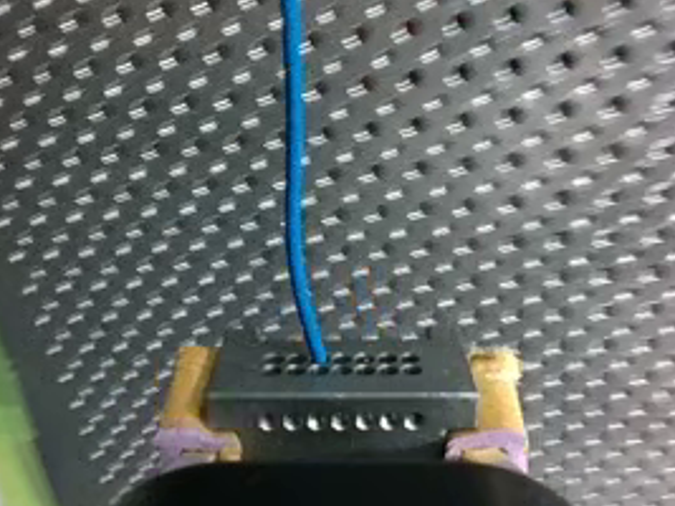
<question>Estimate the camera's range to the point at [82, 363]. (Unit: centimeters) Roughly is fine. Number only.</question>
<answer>43</answer>
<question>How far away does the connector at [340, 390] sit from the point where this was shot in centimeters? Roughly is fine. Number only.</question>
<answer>11</answer>
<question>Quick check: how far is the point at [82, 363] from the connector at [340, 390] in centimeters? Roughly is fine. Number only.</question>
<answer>35</answer>
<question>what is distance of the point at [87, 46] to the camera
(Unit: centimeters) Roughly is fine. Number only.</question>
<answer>33</answer>
